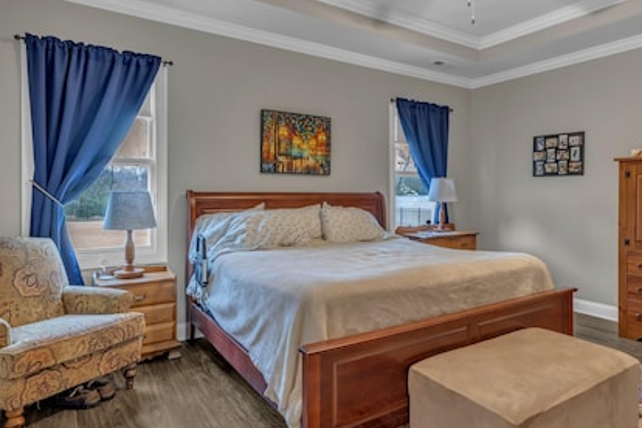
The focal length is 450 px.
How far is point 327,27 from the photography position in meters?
3.99

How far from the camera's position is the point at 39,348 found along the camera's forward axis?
97.2 inches

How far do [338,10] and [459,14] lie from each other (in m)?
1.18

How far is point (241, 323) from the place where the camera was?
8.77 feet

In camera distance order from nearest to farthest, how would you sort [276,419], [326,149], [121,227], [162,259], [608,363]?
[608,363], [276,419], [121,227], [162,259], [326,149]

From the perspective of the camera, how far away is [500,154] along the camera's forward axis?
210 inches

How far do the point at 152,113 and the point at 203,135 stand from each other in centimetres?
43

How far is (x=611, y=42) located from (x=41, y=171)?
4968 millimetres

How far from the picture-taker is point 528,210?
5.01 meters

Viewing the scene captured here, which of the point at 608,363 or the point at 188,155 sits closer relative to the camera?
the point at 608,363

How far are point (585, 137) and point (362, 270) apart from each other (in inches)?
129

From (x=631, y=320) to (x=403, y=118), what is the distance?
2.99 meters

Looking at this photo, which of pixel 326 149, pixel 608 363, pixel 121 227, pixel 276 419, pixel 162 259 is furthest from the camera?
pixel 326 149

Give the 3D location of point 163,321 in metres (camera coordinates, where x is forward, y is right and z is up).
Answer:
(3.49, -1.12, -0.78)

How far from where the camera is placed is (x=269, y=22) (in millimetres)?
3946

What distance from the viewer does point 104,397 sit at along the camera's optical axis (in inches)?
115

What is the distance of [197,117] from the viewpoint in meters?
4.02

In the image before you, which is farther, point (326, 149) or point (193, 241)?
point (326, 149)

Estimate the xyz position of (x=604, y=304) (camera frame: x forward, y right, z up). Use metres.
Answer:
(4.28, 2.83, -0.91)

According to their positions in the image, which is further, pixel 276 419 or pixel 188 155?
pixel 188 155

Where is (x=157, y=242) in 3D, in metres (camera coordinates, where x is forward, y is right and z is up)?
(3.93, -1.32, -0.23)

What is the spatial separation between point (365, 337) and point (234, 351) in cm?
106

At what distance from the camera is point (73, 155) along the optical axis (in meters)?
3.54
